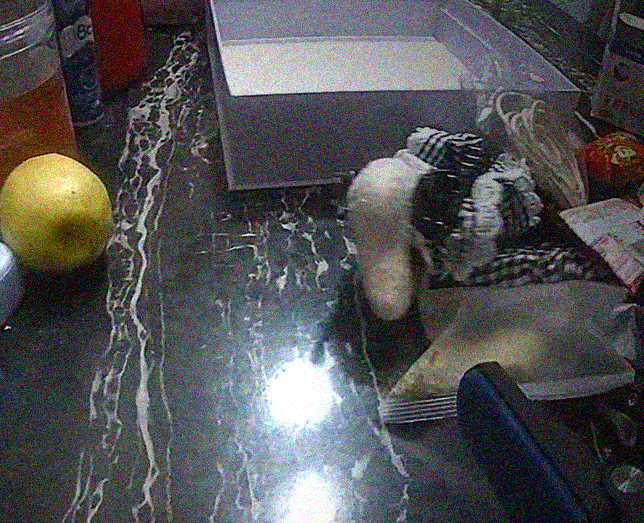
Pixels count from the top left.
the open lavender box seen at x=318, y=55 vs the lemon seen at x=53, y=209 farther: the open lavender box
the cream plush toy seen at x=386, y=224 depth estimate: 8 in
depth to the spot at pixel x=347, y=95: 11 in
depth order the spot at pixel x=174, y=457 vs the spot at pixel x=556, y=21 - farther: the spot at pixel x=556, y=21
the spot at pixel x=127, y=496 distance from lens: 7 in
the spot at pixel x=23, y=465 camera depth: 7 in
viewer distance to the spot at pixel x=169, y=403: 8 in
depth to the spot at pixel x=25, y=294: 9 in
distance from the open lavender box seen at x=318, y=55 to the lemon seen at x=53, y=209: 12 in
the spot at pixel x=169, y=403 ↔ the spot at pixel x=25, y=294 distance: 4 in
